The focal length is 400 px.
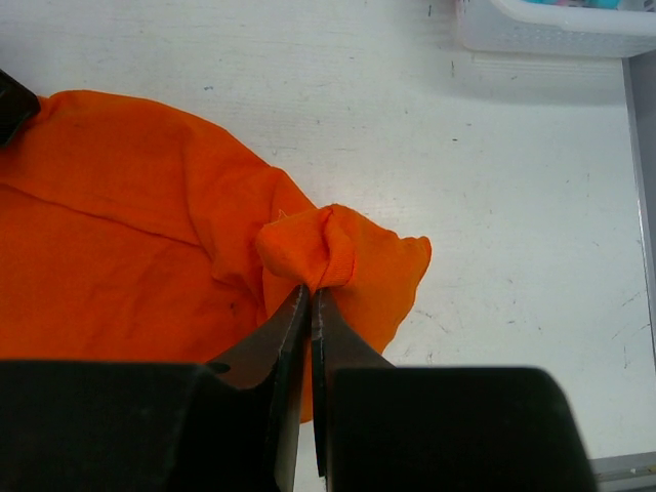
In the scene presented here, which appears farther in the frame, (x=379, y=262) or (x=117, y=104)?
(x=117, y=104)

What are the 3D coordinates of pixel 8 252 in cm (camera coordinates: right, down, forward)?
(-23.6, 0.0, 29.3)

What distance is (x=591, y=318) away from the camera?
0.376 metres

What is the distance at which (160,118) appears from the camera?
0.313 m

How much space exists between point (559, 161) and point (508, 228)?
87 mm

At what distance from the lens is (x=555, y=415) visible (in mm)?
33

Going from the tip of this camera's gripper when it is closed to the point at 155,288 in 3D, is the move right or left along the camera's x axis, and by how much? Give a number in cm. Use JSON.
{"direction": "left", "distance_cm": 12.7}

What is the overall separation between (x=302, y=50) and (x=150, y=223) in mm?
199

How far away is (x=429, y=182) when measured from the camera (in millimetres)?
361

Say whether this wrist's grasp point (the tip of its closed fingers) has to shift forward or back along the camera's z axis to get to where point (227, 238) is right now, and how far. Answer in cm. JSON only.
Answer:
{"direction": "forward", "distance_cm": 14.2}

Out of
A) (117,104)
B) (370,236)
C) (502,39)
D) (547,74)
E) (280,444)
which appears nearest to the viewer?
(280,444)

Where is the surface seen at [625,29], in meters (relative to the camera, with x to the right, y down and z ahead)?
(0.214, -0.160, 0.286)

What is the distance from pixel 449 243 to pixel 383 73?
0.542ft

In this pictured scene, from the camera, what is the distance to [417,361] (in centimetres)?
34.6

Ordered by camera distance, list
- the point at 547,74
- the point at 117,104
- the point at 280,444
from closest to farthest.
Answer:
the point at 280,444
the point at 117,104
the point at 547,74

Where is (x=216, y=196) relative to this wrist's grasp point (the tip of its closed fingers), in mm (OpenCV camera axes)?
(-78, -59, 153)

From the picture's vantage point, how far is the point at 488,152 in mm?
373

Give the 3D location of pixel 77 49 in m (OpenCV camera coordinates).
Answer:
(-0.204, -0.164, 0.322)

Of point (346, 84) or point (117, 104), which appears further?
point (346, 84)

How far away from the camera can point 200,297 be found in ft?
1.014

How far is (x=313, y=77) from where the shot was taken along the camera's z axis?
352mm

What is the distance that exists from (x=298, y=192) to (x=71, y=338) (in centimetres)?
20.3

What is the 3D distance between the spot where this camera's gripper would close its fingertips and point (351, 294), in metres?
0.015

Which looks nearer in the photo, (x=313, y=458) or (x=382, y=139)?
(x=313, y=458)

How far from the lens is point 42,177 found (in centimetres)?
29.7

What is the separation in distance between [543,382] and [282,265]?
0.389 ft

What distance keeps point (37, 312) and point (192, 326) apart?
11.3 centimetres
